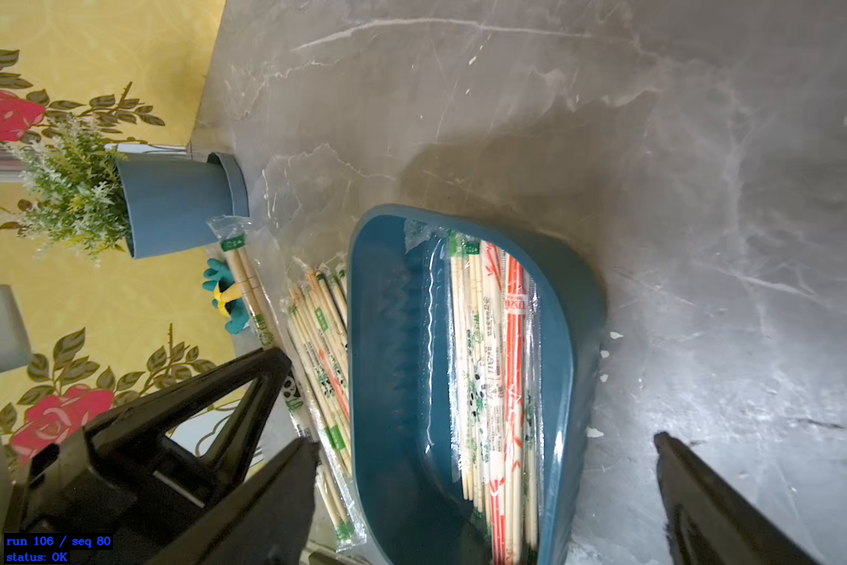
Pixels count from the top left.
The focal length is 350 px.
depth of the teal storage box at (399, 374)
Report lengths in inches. 11.3
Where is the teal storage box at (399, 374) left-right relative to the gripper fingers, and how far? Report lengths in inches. left: 2.4
